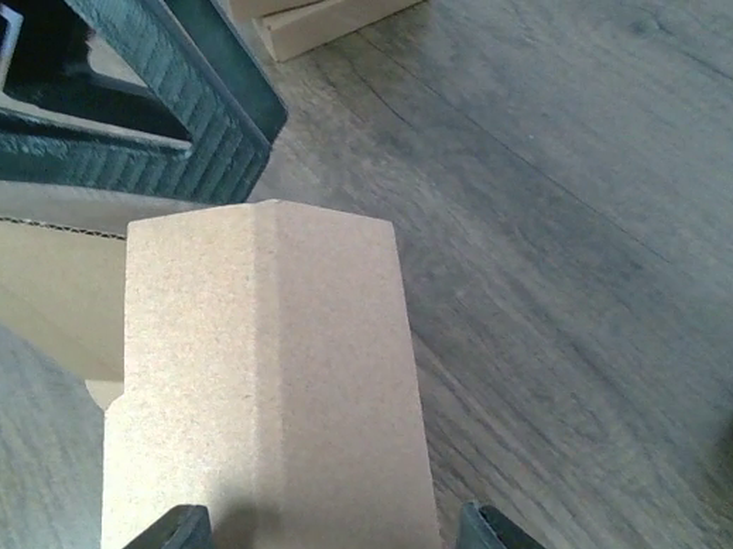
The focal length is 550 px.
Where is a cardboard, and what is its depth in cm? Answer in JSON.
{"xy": [269, 409], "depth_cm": 10.5}
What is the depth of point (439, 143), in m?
0.38
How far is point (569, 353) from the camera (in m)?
0.31
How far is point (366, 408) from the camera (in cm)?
11.4
